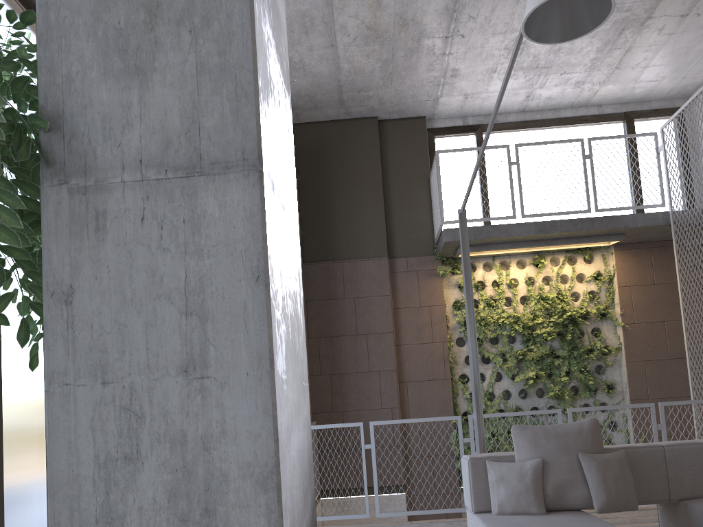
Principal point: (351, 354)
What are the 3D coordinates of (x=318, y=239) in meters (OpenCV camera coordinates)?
(-0.44, -1.56, 8.19)

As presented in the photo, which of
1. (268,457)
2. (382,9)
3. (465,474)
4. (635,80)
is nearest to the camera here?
(268,457)

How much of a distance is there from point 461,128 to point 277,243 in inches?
317

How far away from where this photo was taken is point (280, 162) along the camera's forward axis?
1.30 meters

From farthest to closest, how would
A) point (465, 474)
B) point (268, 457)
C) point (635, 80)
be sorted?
point (635, 80) > point (465, 474) > point (268, 457)

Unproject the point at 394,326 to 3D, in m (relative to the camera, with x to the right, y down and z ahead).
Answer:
(0.58, -0.37, 8.15)

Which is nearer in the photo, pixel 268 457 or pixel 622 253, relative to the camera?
pixel 268 457

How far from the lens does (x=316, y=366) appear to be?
316 inches

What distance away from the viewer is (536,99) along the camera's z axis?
8.13m

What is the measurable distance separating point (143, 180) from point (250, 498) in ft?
1.94

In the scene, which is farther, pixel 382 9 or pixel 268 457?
pixel 382 9

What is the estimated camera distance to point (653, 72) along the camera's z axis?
763cm

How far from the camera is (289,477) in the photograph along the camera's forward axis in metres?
1.12

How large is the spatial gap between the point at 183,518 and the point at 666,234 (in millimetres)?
8165

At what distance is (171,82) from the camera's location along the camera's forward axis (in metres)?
1.09

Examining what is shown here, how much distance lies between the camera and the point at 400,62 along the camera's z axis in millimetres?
7034

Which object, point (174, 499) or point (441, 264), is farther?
point (441, 264)

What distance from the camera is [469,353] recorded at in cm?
488

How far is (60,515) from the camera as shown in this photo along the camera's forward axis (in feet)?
3.39

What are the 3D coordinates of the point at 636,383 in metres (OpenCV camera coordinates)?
(3.74, 0.39, 7.89)

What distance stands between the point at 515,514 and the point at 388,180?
19.0 ft

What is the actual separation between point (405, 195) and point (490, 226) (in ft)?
4.93

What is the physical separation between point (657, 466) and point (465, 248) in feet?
7.17
